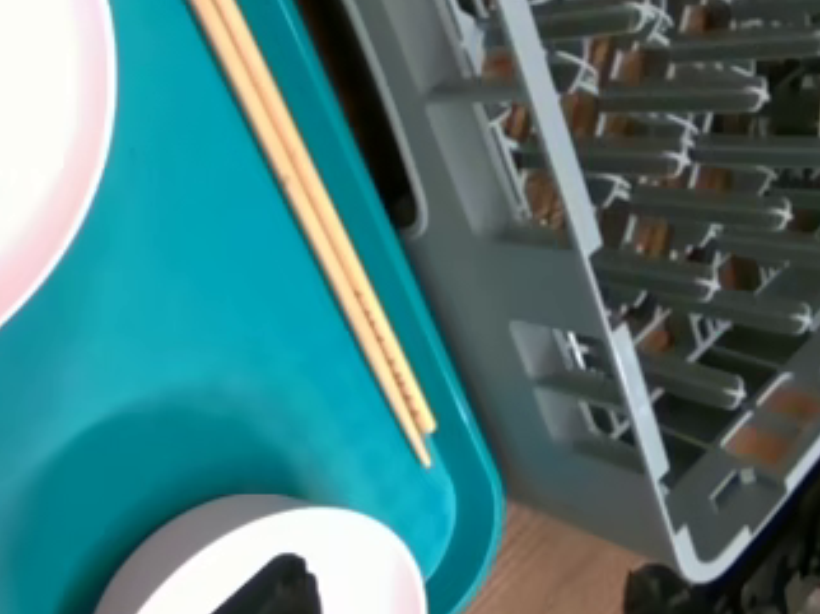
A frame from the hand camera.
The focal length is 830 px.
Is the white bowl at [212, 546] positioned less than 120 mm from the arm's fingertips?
No

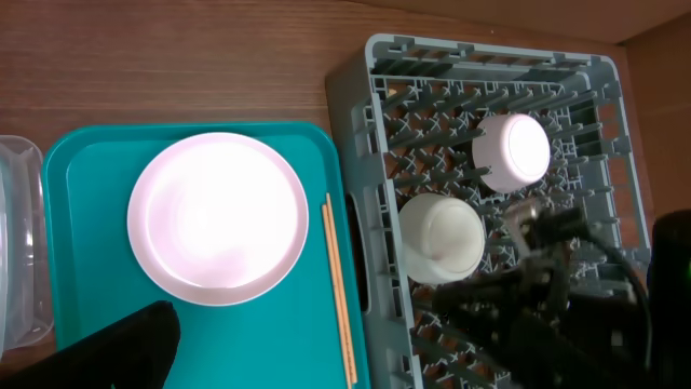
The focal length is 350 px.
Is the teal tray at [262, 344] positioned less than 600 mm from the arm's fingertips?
Yes

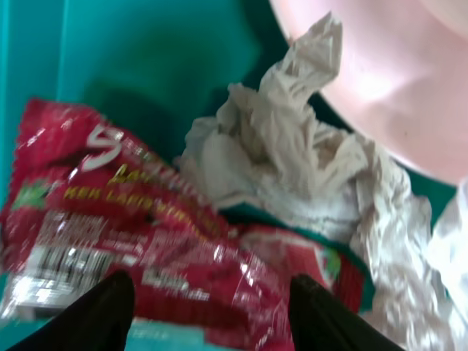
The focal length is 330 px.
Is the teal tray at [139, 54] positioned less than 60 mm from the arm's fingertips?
No

